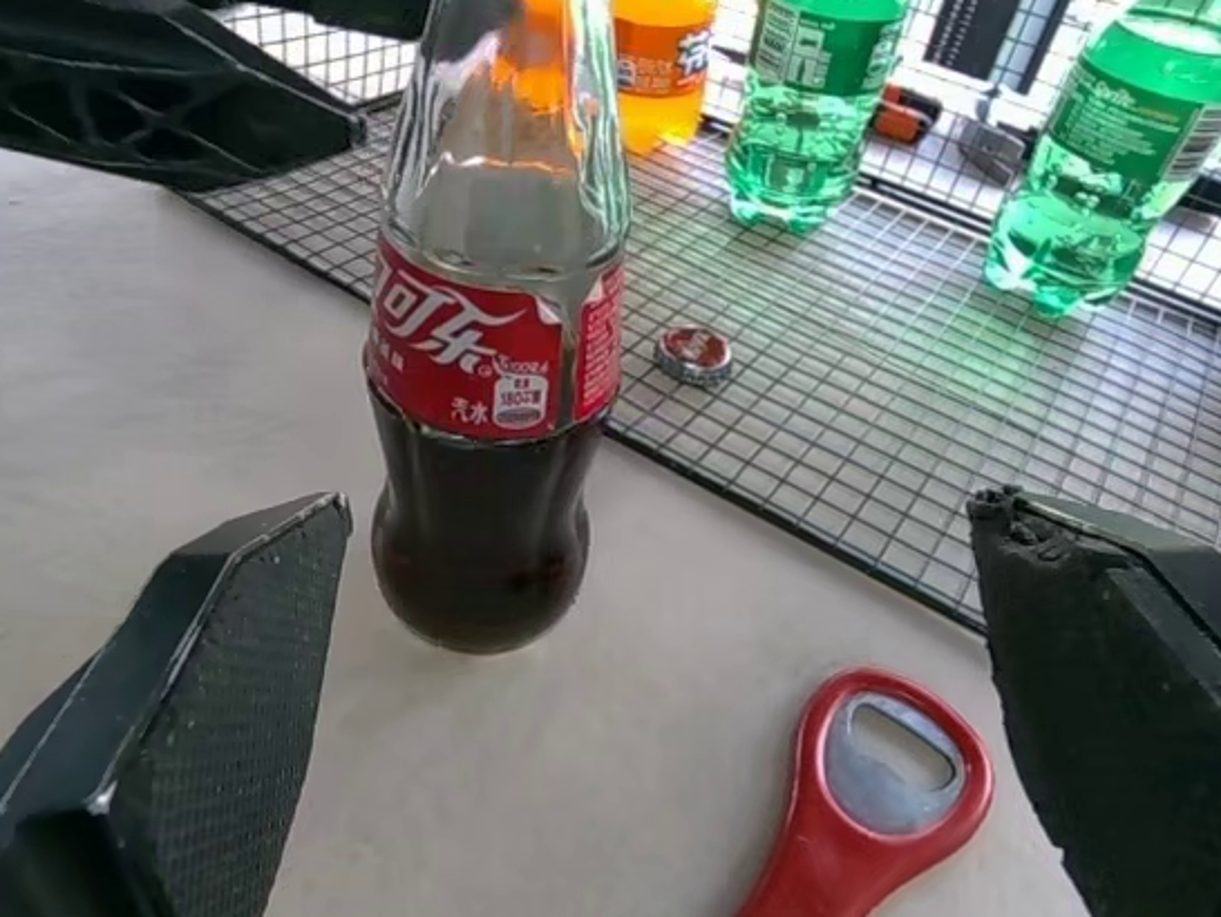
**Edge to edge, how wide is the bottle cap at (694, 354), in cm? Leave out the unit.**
2.7

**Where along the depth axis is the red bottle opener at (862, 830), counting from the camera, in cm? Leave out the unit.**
19.8

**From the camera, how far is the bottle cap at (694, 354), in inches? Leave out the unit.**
12.5

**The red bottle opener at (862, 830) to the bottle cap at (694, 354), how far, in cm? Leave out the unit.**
17.0

